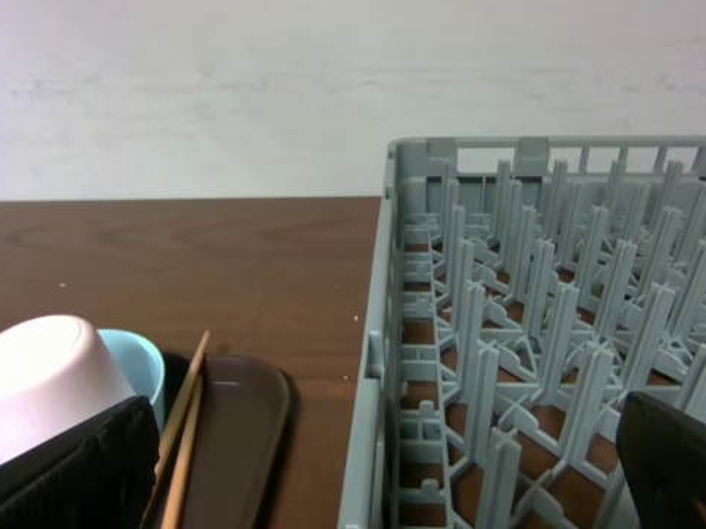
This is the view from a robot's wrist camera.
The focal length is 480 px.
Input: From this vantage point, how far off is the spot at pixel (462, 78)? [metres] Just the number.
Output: 0.533
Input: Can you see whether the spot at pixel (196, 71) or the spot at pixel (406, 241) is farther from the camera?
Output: spot at pixel (196, 71)
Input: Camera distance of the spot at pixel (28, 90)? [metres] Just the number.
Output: 0.588
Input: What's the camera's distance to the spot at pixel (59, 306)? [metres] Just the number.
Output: 0.441
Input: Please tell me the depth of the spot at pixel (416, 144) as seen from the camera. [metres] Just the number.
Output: 0.489
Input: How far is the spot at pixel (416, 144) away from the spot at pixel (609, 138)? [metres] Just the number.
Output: 0.189
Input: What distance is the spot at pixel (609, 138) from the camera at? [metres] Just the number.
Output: 0.455
